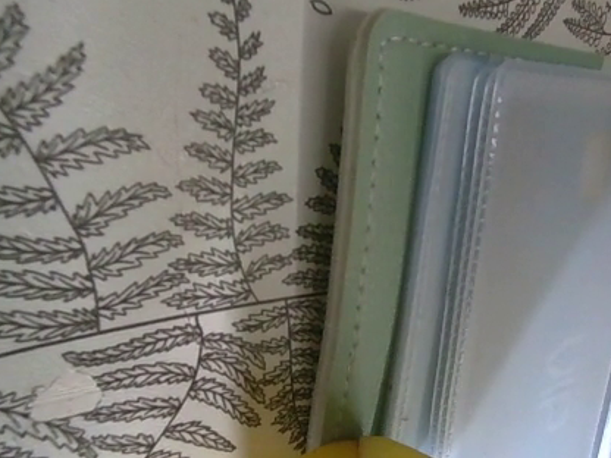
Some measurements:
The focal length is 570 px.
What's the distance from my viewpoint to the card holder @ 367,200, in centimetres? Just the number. 7.7
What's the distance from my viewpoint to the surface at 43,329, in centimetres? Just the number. 6.5
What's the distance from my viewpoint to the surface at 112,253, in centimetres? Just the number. 6.8
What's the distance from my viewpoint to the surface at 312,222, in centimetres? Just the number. 8.1
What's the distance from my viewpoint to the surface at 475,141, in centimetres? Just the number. 8.2
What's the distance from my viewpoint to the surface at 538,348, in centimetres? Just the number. 10.3
